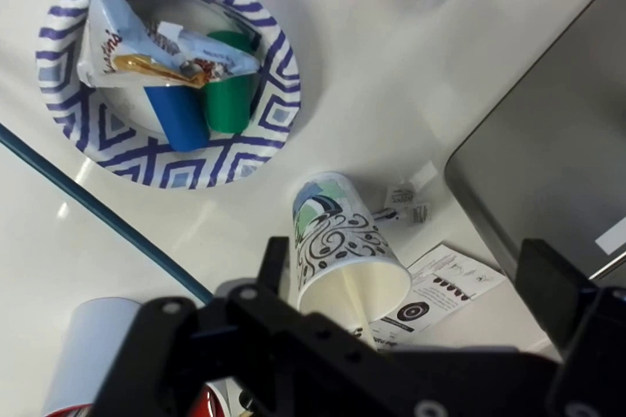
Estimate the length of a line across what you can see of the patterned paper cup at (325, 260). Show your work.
Real size ≈ 7.1 cm
Endpoints: (297, 278), (377, 227)
Apparent size = √((377 − 297)² + (278 − 227)²) = 95 px
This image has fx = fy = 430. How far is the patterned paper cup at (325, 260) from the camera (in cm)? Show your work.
Depth = focal length × real size / apparent size = 430 × 7.1 / 95 = 32.1 cm
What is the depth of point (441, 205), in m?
0.442
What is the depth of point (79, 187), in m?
0.262
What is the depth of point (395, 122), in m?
0.355
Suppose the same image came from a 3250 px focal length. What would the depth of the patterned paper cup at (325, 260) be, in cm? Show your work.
Depth = focal length × real size / apparent size = 3250 × 7.1 / 95 = 242.9 cm
